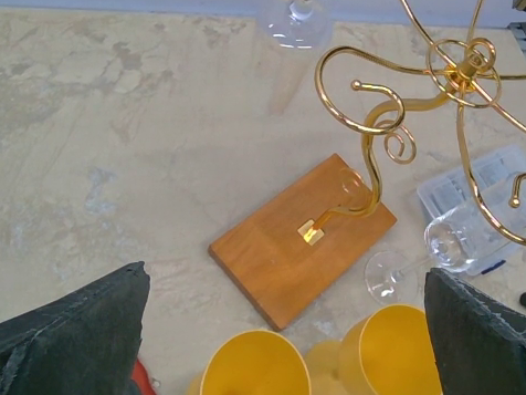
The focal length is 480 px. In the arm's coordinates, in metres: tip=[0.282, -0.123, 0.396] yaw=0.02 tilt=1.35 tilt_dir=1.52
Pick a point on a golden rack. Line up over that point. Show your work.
Golden rack: at (459, 78)
Spot straight below the gripper: (203, 375)
Offset right in the image: about 0.128 m
Offset up in the image: about 0.168 m
Image right, in the arm's axes = (cos(yaw), sin(yaw)) = (cos(0.02), sin(0.02)) = (1.000, 0.020)
Image up, in the arm's axes = (-sin(yaw), cos(yaw)) = (-0.020, 1.000)
Move = offset right * image right + offset up * image up = 0.128 * (1.000, 0.020) + 0.168 * (-0.020, 1.000) = (0.125, 0.171) m
Goal = tip + move = (0.282, -0.123) + (0.125, 0.171) = (0.407, 0.048) m
Length of the move = sqrt(0.125^2 + 0.171^2) = 0.212 m
Lined up already (within 0.02 m)? 0.212 >= 0.02, so no
